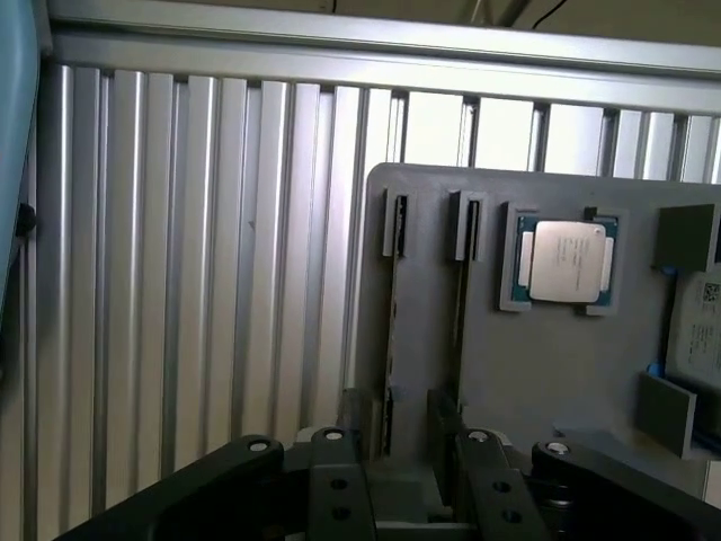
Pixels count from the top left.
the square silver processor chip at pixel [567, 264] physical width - 38 mm.
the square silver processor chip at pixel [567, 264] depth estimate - 231 mm.
